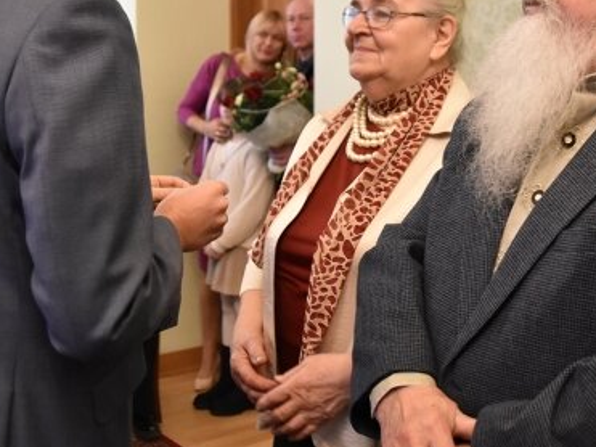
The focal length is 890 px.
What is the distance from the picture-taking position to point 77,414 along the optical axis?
1.25 m

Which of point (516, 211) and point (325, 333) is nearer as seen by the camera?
point (516, 211)

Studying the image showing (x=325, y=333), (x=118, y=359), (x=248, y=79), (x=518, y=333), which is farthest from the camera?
(x=248, y=79)

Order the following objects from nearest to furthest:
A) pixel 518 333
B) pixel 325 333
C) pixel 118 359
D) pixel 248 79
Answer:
pixel 518 333 → pixel 118 359 → pixel 325 333 → pixel 248 79

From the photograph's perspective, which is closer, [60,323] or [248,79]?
[60,323]

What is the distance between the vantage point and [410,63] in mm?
1887

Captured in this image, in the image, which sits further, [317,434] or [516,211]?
[317,434]

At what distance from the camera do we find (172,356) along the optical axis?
4.47 meters

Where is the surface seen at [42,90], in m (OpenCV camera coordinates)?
(-0.31, -0.16, 1.08)

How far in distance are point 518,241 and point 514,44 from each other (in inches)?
13.3

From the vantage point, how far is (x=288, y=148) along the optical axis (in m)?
3.43

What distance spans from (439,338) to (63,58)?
61 cm

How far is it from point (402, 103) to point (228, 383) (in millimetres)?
2448

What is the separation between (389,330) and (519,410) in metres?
0.26

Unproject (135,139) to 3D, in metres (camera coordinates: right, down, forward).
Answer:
(-0.21, -0.11, 1.15)

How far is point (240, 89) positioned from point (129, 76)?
2413 millimetres

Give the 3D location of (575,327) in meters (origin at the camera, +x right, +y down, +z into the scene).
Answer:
(0.33, 0.12, 1.05)

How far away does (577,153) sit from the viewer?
1.11m

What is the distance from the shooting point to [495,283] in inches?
43.7

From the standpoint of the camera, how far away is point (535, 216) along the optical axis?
1.09m

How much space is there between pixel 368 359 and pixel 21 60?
0.60 meters

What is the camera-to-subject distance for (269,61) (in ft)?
12.5

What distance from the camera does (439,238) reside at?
4.10 feet
